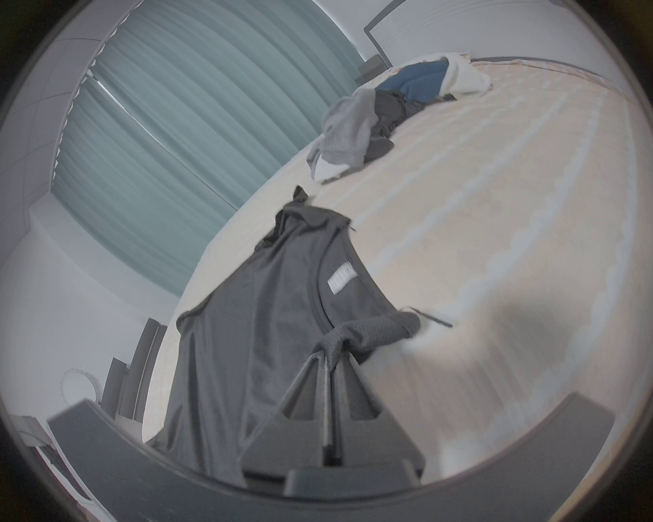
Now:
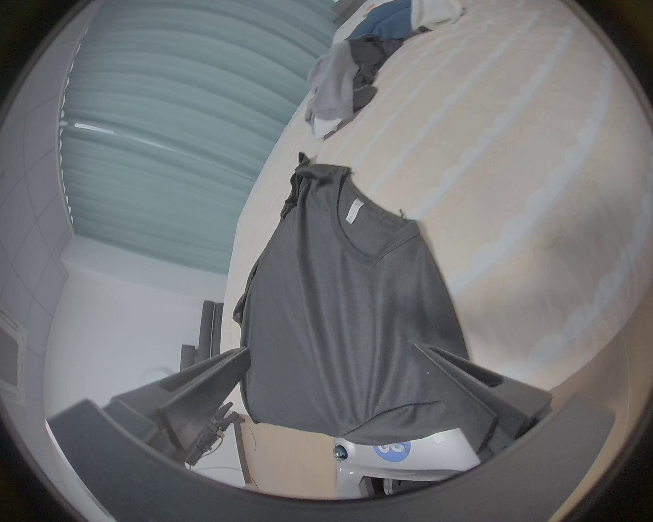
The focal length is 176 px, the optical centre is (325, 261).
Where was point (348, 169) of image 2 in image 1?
[348, 222]
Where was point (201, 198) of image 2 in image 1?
[178, 210]
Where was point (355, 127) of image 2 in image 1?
[363, 178]
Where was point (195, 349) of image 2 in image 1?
[126, 367]
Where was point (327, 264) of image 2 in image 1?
[299, 346]
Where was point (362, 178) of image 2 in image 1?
[367, 239]
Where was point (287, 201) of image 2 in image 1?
[265, 238]
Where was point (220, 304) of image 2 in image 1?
[165, 327]
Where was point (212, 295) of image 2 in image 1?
[159, 315]
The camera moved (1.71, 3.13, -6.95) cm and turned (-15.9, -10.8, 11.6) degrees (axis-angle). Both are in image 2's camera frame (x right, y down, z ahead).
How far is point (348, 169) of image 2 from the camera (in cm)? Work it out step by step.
Match in image 1: (348, 222)
Lens distortion: small
Without the rotation = (348, 222) rotated by (15.9, 10.8, -11.6) degrees = (372, 155)
Parallax in x = 372 - 348 = 24 px
Pixels from centre = 372 - 325 = 47 px
Depth = (focal length × move right - pixels from centre × move ahead) / parallax = (176 × 1.71 - 47 × (-6.95)) / 24 = (300.96 - (-326.65)) / 24 = 627.61 / 24 = 26.2 cm
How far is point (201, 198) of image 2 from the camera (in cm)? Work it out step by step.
Match in image 1: (178, 210)
Lens distortion: too large to triangulate
Depth by eye ≈ 152.8 cm
